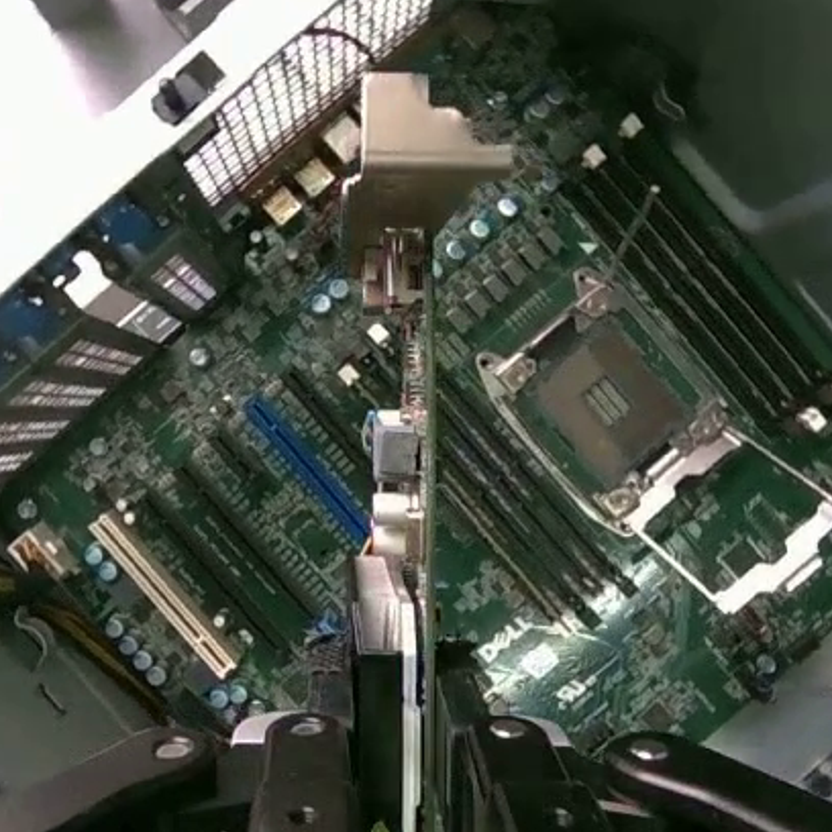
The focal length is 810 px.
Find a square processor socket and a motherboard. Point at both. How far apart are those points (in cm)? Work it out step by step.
Square processor socket: pixel (602, 396), depth: about 34.5 cm
Motherboard: pixel (669, 508), depth: about 34.5 cm
Difference in the image plane: about 5.7 cm
Depth difference = 34.5 - 34.5 = 0.0 cm
Total distance = sqrt(difference in the image plane^2 + depth difference^2) = sqrt(5.7^2 + 0.0^2) = 5.7 cm
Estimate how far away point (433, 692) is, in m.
0.138
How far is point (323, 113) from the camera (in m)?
0.305
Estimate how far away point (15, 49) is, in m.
0.359
